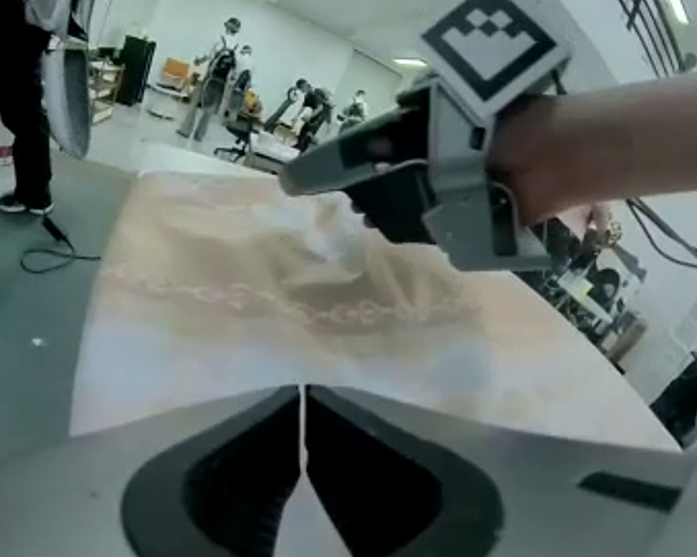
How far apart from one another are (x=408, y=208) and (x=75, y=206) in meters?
1.754

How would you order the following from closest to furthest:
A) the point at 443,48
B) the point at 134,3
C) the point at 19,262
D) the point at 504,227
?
the point at 443,48 < the point at 504,227 < the point at 19,262 < the point at 134,3

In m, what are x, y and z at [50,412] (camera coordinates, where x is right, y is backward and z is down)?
(-0.766, -0.581, 0.390)

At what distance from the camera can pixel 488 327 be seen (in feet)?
1.236

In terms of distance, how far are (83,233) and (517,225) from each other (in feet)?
5.219

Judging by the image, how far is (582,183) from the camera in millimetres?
146

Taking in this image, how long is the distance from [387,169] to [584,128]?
11.5 centimetres

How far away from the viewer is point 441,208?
7.04 inches

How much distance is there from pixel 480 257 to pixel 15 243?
60.48 inches

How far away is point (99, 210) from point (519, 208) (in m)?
1.804

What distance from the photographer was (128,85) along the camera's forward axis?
3335mm

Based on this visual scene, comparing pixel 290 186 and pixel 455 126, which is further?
pixel 290 186

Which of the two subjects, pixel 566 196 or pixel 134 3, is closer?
pixel 566 196

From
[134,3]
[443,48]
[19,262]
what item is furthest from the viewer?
[134,3]

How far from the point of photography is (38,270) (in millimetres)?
824

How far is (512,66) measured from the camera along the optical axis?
4.95 inches

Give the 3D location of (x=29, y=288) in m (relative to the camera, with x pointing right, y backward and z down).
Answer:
(-1.099, -0.758, 0.076)

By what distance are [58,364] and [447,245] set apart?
106.5 centimetres

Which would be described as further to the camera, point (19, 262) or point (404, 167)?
point (19, 262)

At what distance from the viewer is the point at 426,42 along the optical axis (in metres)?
0.137

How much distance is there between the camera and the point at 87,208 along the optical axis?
4.060 ft

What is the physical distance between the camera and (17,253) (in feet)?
2.628

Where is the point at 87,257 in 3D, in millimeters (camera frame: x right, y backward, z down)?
(-1071, -1016, -57)
